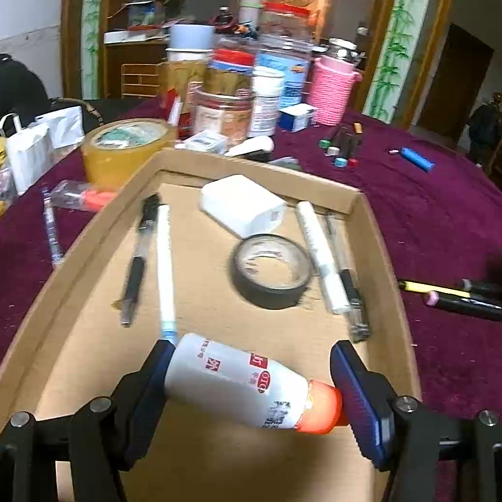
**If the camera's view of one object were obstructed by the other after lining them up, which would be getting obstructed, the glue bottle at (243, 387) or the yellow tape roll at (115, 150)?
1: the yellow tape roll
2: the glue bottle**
1

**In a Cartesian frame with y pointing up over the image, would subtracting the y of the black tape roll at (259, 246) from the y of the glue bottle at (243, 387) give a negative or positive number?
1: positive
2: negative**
2

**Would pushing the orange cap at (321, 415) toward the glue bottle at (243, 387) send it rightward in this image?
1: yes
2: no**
2

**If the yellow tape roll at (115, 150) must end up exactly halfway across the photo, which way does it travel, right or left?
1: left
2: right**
2

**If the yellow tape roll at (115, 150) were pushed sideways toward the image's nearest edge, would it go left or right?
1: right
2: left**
2

